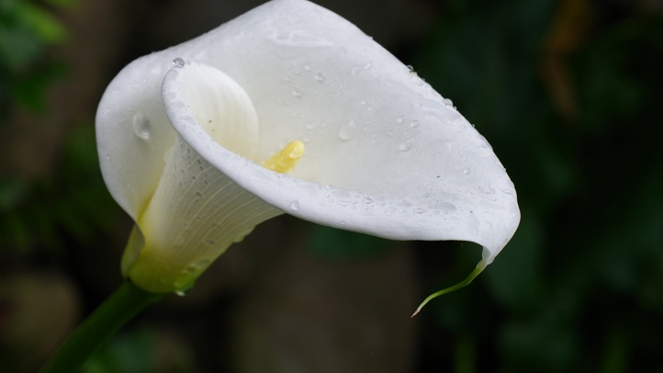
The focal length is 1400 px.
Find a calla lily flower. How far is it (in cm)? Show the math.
Pixel: (287, 143)
Endpoints: (100, 136), (502, 166)
Size in pixels = √((502 − 100)² + (166 − 136)²) = 403 px
True size ≈ 14.6 cm
Depth = focal length × true size ÷ size in pixels = 1400 × 14.6 ÷ 403 = 50.7 cm
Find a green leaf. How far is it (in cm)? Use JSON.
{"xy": [28, 16], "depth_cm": 85.0}
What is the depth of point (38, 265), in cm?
94.5
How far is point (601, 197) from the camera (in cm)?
96.0
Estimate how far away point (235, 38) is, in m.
0.524
